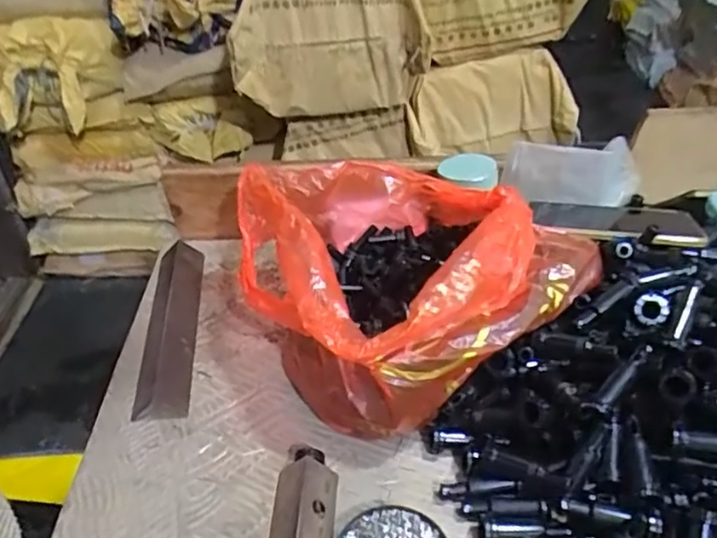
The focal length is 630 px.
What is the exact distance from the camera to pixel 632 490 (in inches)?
17.97

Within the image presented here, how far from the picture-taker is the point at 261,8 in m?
1.487

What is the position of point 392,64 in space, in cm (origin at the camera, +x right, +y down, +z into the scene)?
(8.9, -54.3, 167.2)

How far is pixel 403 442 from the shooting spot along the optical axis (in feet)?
1.790

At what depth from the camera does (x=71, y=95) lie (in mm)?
1819

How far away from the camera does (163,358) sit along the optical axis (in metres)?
0.621

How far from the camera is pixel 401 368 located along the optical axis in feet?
1.545

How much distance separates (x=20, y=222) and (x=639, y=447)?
2.192 meters

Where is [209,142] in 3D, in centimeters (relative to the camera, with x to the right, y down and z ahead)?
(-48.6, -41.1, 205.0)

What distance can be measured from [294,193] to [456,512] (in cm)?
34.8

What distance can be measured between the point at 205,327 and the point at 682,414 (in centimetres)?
45.8

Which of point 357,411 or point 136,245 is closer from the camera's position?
point 357,411

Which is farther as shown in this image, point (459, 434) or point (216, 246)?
point (216, 246)

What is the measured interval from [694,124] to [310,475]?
52.9cm

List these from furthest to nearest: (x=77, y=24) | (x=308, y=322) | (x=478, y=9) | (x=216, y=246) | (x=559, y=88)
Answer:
1. (x=77, y=24)
2. (x=478, y=9)
3. (x=559, y=88)
4. (x=216, y=246)
5. (x=308, y=322)

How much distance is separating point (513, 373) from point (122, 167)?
1.857 meters

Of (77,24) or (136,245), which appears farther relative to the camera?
(136,245)

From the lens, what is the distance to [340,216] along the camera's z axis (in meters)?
0.733

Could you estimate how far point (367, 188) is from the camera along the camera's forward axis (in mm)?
699

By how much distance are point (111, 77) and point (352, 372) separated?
68.81 inches

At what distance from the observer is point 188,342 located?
0.642 meters

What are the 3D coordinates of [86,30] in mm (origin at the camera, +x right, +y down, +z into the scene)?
(-807, -709, 1870)

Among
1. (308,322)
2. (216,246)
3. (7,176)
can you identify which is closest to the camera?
(308,322)
